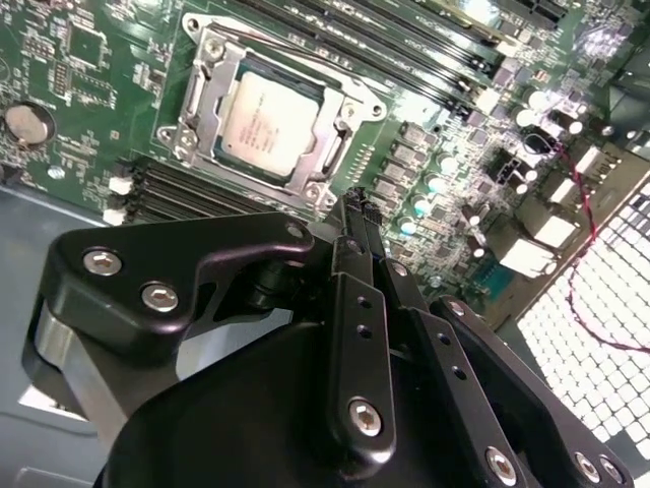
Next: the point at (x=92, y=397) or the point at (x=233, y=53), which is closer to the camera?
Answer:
the point at (x=92, y=397)
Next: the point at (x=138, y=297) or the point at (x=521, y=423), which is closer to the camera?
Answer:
the point at (x=138, y=297)
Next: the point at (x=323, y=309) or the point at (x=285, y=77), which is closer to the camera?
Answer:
the point at (x=323, y=309)
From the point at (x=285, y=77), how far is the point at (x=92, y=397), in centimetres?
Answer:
about 16.3 cm
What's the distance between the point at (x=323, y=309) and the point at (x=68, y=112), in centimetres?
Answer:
about 18.9 cm
